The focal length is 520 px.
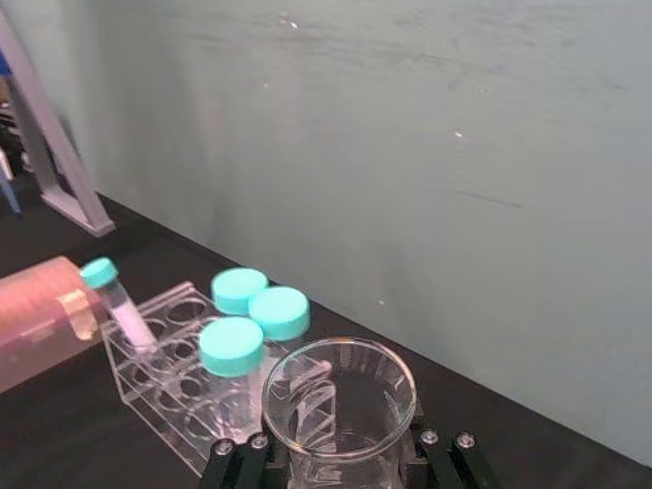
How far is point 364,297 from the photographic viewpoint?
1019 millimetres

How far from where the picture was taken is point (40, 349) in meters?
0.420

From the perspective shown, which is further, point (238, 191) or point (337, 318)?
point (238, 191)

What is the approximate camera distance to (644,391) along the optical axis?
27.96 inches

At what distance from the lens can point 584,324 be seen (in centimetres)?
72.5

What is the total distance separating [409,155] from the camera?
31.46 inches

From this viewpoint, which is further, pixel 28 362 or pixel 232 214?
pixel 232 214

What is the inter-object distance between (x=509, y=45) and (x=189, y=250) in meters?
0.460

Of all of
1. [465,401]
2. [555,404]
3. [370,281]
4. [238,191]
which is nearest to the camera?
[465,401]

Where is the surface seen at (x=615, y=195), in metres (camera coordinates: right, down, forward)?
(0.347, -0.059, 0.619)

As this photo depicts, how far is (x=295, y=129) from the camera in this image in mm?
944

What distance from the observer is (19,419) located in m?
0.385

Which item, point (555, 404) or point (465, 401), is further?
point (555, 404)

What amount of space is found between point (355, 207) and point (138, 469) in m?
0.642

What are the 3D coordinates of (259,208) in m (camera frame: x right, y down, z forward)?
(-0.145, -0.080, 1.127)

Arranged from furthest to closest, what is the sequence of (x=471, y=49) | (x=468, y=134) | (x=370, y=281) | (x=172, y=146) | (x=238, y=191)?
(x=172, y=146) > (x=238, y=191) > (x=370, y=281) > (x=468, y=134) > (x=471, y=49)

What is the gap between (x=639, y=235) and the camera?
621 millimetres

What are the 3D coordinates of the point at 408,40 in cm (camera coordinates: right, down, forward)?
(11.5, -28.8, 71.5)

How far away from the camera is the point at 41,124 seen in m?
0.565

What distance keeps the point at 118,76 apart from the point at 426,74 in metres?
0.900

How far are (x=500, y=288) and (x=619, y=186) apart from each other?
0.242m

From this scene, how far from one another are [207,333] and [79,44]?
1366 mm

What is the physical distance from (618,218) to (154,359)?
55.4 centimetres
